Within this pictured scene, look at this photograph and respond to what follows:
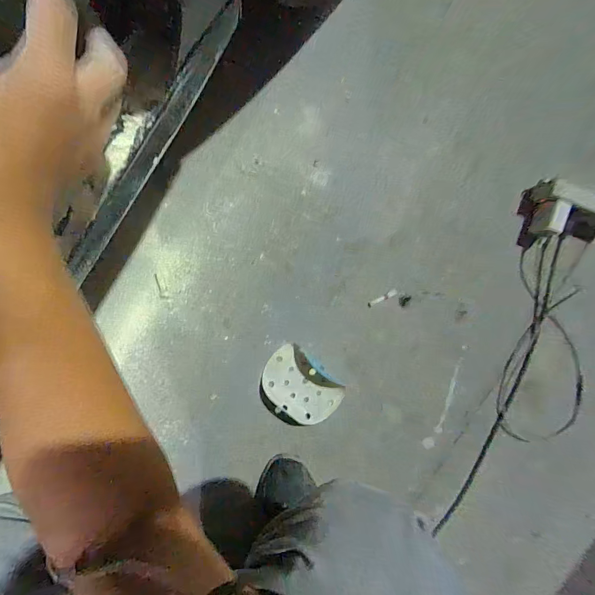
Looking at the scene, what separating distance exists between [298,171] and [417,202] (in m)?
0.211

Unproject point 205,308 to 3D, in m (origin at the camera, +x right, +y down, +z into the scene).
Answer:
(-0.154, 0.019, 0.568)

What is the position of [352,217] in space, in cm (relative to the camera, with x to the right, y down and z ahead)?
(9.3, -13.6, 57.7)

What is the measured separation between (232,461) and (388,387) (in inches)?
11.92

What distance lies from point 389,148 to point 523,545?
0.786 metres

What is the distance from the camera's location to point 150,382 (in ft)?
1.857

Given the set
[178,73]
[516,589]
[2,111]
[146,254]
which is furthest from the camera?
[516,589]

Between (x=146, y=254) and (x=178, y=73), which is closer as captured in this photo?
(x=178, y=73)

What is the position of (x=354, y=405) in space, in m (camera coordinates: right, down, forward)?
(0.100, 0.190, 0.596)

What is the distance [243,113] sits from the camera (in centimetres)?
55.5

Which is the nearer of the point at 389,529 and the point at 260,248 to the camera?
the point at 389,529

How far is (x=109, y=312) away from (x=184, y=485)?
31.6cm

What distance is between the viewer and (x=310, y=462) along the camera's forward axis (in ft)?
1.901

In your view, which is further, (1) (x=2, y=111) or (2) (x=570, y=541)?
(2) (x=570, y=541)

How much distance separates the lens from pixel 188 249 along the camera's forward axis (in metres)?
0.560

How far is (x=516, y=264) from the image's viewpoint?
0.617m

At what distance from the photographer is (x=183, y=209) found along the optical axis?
1.817 ft

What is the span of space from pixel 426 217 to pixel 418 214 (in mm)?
14

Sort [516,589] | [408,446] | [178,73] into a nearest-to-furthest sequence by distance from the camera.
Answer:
[178,73] < [408,446] < [516,589]

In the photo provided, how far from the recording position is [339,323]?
58.3 centimetres

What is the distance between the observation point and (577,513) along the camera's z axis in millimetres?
546

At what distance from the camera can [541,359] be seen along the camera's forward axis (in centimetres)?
73.9

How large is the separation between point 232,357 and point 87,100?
1.431 feet
